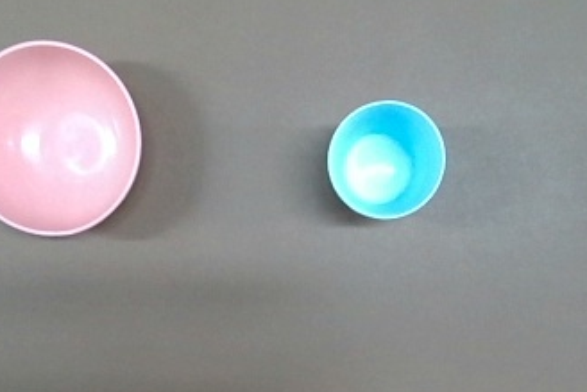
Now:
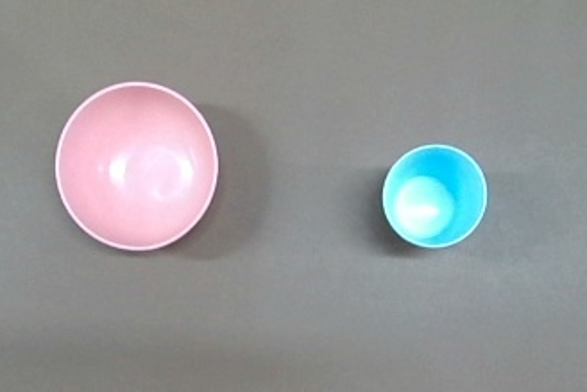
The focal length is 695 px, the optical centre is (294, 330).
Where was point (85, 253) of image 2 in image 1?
[3, 238]
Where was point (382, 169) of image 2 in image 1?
[328, 128]
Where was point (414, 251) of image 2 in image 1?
[368, 221]
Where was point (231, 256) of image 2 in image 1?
[167, 234]
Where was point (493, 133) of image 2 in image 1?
[451, 81]
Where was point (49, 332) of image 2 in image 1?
out of view
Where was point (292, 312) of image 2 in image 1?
[238, 292]
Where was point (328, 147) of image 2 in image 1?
[267, 106]
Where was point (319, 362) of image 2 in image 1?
[271, 346]
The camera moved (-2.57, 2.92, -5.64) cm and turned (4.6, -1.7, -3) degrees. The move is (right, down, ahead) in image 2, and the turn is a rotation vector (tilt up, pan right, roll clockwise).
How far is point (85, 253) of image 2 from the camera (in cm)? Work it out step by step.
Same point in image 1: (3, 238)
Lens distortion: small
Without the rotation = (3, 238) rotated by (-4.6, 1.7, 3) degrees = (33, 281)
Shift in x = 33 - 85 = -52 px
Pixels from centre = 33 - 294 = -261 px
Depth = (focal length * move right - pixels from centre * move ahead) / shift = (695 * (-2.57) - (-261) * (-5.64)) / (-52) = (-1786.15 - 1472.04) / (-52) = -3258.19 / (-52) = 62.7 cm
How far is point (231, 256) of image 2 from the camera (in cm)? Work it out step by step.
Same point in image 1: (167, 234)
Lens distortion: small
Without the rotation = (167, 234) rotated by (-4.6, 1.7, 3) degrees = (193, 285)
Shift in x = 193 - 231 = -38 px
Pixels from centre = 193 - 294 = -101 px
Depth = (focal length * move right - pixels from centre * move ahead) / shift = (695 * (-2.57) - (-101) * (-5.64)) / (-38) = (-1786.15 - 569.64) / (-38) = -2355.79 / (-38) = 62.0 cm
